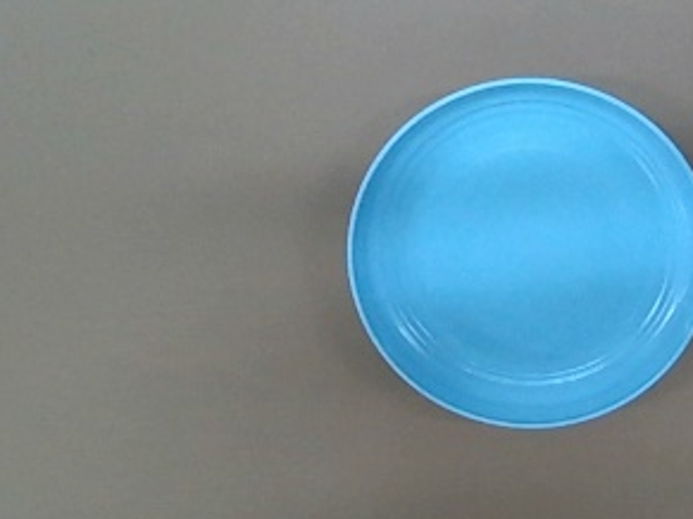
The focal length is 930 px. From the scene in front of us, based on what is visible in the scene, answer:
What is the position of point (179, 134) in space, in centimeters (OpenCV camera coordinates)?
(-9.0, -7.0, 53.2)

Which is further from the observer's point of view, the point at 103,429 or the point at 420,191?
the point at 103,429

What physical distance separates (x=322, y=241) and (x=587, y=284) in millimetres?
151

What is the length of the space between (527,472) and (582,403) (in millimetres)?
66

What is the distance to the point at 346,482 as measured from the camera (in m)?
0.576

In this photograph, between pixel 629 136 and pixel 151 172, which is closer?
pixel 629 136

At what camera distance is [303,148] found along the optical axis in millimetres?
521

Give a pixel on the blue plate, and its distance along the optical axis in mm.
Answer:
[529,253], 508 mm

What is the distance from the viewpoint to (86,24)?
524mm

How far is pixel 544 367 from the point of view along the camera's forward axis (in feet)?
1.720

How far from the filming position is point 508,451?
1.807ft

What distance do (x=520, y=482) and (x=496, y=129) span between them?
0.215 meters

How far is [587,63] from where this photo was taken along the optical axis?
1.560ft

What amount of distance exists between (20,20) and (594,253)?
0.338 m

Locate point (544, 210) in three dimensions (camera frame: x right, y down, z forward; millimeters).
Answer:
(109, -27, 500)

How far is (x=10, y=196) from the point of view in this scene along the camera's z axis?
0.563 m

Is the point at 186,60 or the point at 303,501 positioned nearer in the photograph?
the point at 186,60

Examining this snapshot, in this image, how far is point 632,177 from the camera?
1.585ft
